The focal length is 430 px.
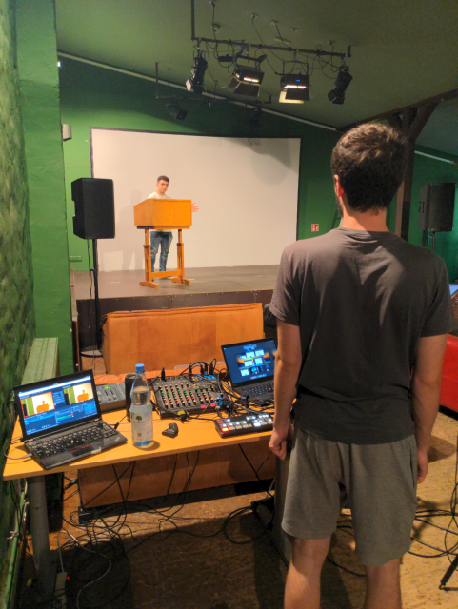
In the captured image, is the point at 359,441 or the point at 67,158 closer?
the point at 359,441

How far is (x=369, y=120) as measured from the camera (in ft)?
26.2

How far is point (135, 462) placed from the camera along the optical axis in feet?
7.28

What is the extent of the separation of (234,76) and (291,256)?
510cm

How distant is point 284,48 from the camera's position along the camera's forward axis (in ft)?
17.6

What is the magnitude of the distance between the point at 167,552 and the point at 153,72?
761 cm

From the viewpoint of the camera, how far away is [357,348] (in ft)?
3.69

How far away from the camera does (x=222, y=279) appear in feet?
19.7

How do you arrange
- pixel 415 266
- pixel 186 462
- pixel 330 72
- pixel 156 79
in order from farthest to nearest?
1. pixel 156 79
2. pixel 330 72
3. pixel 186 462
4. pixel 415 266

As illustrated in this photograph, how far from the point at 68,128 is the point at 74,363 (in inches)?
63.1

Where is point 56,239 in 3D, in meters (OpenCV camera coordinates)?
(-1.04, -0.39, 2.61)

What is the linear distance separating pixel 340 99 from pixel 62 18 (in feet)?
12.8

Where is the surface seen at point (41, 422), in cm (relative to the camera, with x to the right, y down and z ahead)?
(-67, 42, 155)

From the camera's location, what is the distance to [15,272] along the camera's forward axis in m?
1.97

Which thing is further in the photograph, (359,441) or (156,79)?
(156,79)

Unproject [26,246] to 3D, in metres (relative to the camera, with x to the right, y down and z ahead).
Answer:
(-1.11, -0.32, 2.37)

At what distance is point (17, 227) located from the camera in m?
2.09

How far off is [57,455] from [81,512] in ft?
3.04

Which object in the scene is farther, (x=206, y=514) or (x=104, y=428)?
(x=206, y=514)

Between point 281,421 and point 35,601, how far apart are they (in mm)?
1247

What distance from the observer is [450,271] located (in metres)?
9.69

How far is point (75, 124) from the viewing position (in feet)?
23.7

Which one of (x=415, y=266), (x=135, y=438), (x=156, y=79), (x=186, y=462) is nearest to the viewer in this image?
(x=415, y=266)
